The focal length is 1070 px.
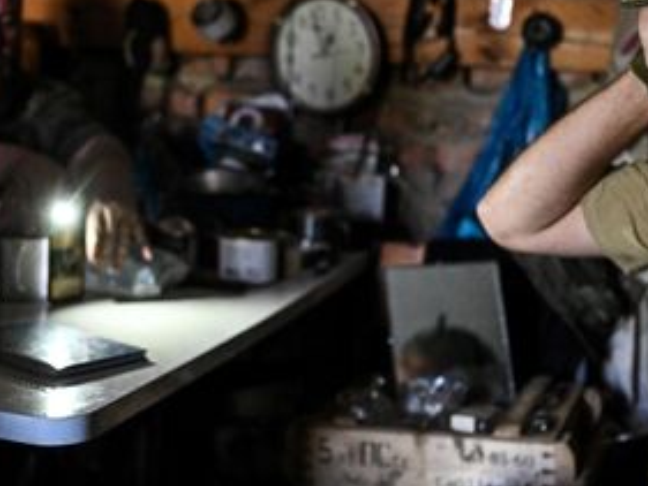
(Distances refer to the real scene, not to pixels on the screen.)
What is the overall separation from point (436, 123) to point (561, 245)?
4.95 feet

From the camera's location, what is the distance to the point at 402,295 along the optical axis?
2.89 meters

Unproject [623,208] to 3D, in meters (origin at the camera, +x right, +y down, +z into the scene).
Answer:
(0.52, -0.06, 1.84)

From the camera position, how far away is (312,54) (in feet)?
11.1

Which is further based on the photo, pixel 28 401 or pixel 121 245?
pixel 121 245

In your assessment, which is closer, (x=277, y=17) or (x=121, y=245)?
(x=121, y=245)

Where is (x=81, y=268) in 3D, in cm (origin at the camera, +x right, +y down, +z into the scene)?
(-54, 6, 245)

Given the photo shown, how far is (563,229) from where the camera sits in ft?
6.40

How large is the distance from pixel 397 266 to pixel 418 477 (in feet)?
2.14

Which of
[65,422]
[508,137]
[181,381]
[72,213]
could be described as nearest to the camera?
[65,422]

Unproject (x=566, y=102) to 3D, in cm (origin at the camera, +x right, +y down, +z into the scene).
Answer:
(74, -43, 324)

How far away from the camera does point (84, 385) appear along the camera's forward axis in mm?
1762

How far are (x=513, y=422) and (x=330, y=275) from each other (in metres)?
0.63

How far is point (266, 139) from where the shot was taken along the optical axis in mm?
3266

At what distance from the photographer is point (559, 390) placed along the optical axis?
2821 millimetres

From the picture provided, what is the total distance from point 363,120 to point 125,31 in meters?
0.85

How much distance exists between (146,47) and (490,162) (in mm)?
1217

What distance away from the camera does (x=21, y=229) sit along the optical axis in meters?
2.55

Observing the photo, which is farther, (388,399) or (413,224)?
(413,224)

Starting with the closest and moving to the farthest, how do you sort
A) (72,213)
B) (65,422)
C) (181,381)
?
(65,422), (181,381), (72,213)

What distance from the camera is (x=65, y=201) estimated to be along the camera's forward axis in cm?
244

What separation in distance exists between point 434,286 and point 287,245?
0.42 metres

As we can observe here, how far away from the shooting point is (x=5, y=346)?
6.25 feet
